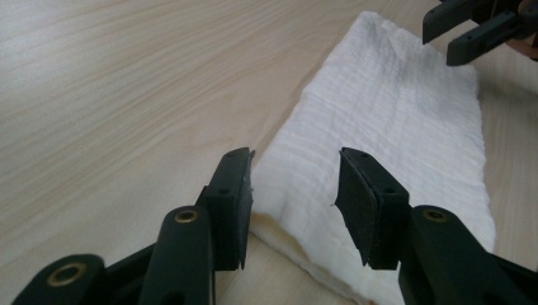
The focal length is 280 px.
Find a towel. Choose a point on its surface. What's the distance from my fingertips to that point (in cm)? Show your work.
Where the fingertips would meet: pixel (292, 170), depth ≈ 11.4 cm
Towel: pixel (387, 104), depth ≈ 22.7 cm
Ahead = object depth - fingertip depth = 22.7 - 11.4 = 11.3 cm
Right of the fingertips ≈ 8.8 cm
Down from the fingertips ≈ -4.7 cm
Total distance = √(ahead² + right² + down²) = √(11.3² + 8.8² + (-4.7)²) = 15.1 cm
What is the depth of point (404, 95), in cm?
24.3
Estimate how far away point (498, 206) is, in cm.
20.1
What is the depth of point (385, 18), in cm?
31.4
